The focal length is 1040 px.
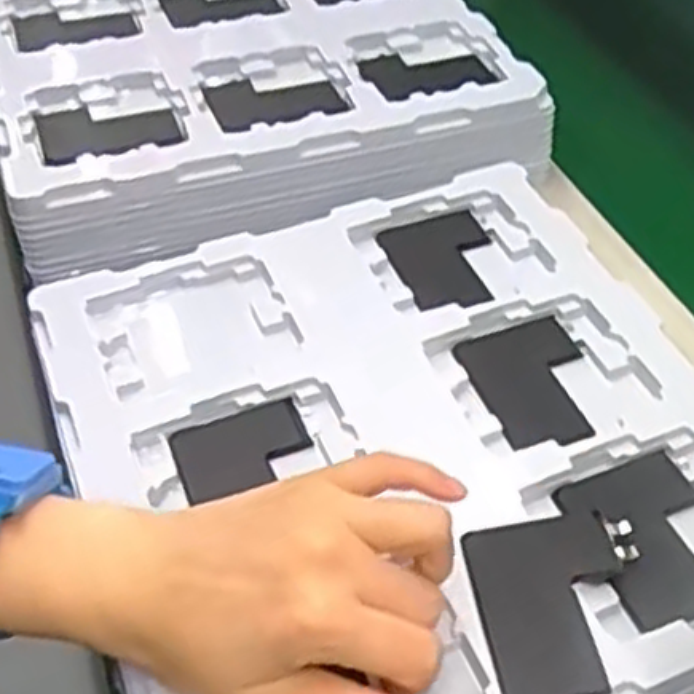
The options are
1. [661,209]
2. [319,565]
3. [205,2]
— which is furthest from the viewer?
[661,209]

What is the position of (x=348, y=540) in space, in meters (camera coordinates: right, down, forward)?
(0.001, 0.064, 0.346)

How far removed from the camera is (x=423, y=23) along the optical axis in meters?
0.703

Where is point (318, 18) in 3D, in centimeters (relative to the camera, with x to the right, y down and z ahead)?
(-1.8, -22.0, 70.6)

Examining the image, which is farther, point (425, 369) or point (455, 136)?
point (455, 136)

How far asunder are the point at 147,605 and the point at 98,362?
0.179m

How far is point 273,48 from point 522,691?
463 millimetres

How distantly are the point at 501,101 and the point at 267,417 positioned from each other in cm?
26.0

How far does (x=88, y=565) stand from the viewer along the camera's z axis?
1.185ft

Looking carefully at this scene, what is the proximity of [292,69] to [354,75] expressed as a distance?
4.1 centimetres

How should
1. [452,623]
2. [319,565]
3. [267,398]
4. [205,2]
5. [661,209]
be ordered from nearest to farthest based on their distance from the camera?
[319,565] → [452,623] → [267,398] → [205,2] → [661,209]

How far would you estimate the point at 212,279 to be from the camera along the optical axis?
0.554 metres

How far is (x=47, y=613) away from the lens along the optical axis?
362 mm

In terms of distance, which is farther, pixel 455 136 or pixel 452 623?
pixel 455 136

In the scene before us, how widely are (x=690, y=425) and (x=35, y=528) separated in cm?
27.2

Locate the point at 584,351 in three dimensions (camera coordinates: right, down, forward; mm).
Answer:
(115, 2, 498)

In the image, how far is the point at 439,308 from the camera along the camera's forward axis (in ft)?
1.677

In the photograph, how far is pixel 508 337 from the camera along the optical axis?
1.670 feet

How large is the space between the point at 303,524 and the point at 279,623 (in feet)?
0.109

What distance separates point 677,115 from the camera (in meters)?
1.341

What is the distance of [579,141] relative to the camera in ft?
4.528

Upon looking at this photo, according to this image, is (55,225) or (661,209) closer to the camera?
(55,225)

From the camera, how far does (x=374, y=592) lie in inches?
13.48
